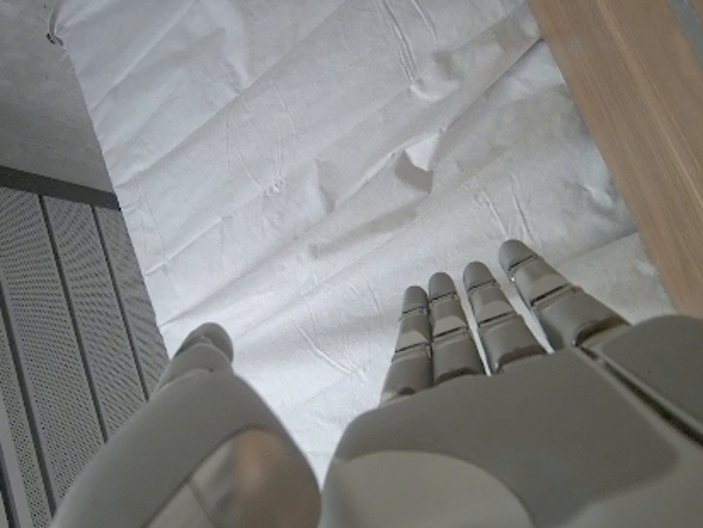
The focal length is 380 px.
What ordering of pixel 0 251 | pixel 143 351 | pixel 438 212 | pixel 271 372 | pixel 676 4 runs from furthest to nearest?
pixel 143 351
pixel 0 251
pixel 271 372
pixel 438 212
pixel 676 4

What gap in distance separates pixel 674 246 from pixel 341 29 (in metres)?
0.596

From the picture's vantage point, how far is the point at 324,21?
720 millimetres

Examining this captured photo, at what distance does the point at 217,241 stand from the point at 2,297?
0.933 meters

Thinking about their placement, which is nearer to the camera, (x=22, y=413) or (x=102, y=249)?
(x=22, y=413)

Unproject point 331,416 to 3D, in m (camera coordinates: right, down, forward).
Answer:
(-0.037, 0.253, 0.658)

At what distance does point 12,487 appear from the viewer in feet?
3.302

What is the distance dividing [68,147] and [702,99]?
1.708 metres

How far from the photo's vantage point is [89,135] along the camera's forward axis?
138.0 cm

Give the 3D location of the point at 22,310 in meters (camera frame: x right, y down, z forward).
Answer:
(-1.065, 0.144, 1.217)

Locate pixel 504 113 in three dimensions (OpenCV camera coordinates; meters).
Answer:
(0.241, -0.216, 0.613)

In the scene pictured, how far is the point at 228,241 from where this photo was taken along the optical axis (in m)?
0.767

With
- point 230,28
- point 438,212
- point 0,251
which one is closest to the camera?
point 438,212

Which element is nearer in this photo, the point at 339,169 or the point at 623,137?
the point at 623,137

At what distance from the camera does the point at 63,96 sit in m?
1.211

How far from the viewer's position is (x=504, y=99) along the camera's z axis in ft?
2.025

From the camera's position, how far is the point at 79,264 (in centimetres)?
144.9

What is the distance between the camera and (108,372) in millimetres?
1367

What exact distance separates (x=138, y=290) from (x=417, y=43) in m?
1.477

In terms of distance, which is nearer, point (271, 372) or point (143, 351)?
point (271, 372)

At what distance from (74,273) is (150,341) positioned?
36.4 centimetres

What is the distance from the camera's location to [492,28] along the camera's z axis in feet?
2.057

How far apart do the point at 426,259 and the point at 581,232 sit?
9.18 inches
